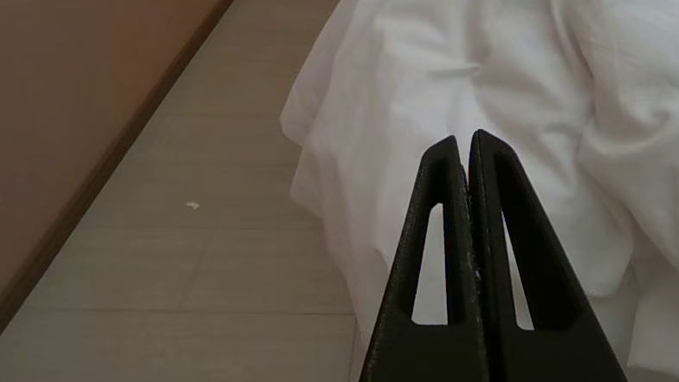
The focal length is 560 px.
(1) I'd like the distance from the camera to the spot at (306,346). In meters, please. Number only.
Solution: 0.901
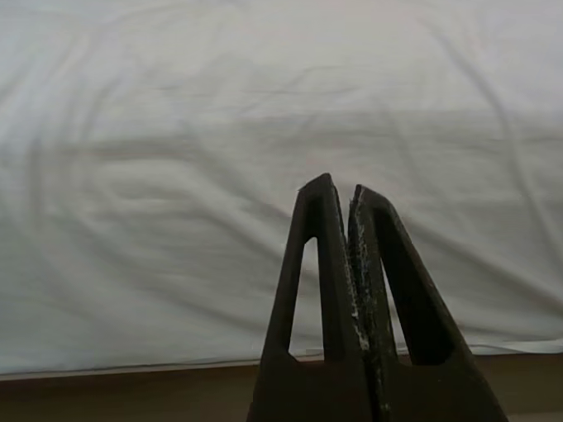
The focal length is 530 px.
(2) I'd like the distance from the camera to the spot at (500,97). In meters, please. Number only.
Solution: 0.359
